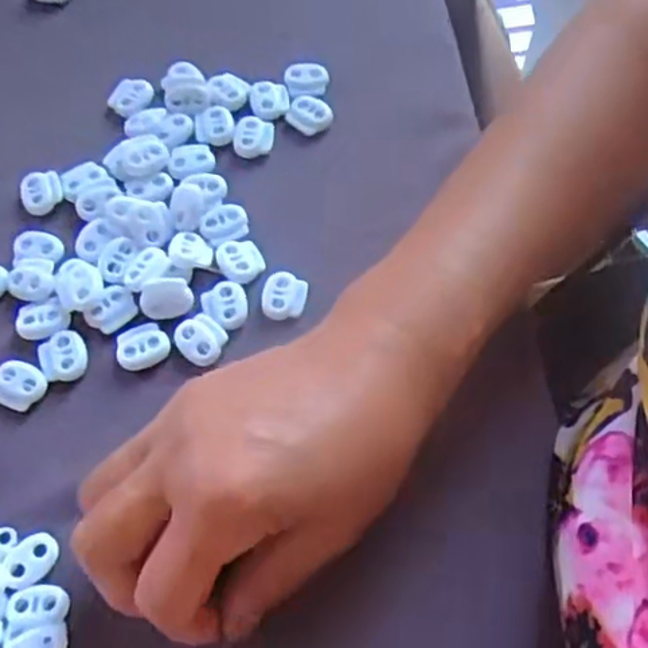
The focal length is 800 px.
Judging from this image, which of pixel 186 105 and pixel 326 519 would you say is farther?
pixel 186 105

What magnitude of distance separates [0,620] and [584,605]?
208mm

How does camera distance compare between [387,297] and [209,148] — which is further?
[209,148]

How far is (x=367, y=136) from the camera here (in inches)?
15.62

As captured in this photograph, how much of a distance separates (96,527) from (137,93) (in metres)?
0.23

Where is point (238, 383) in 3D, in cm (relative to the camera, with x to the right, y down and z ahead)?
(-3.0, 2.1, 28.0)

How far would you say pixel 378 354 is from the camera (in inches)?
10.60

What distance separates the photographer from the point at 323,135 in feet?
1.31

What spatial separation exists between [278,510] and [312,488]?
12 millimetres

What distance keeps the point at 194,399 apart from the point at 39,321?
0.11 meters

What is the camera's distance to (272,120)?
1.308ft

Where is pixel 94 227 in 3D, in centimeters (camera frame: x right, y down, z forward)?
(-10.3, -4.3, 36.9)

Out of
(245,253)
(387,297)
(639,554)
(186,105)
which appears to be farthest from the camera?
(186,105)

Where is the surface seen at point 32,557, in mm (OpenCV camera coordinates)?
(-111, 89, 310)

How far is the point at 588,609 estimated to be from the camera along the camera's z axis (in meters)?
0.26

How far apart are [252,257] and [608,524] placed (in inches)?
7.41

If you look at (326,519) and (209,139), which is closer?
(326,519)

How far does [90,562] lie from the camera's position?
0.27 metres

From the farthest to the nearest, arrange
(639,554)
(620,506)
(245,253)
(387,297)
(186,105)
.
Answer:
(186,105), (245,253), (387,297), (620,506), (639,554)

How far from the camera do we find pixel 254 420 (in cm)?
26.4

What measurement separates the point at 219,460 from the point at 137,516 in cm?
3.5

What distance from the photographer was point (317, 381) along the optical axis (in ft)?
0.90

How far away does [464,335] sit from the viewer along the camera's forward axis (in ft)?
0.92
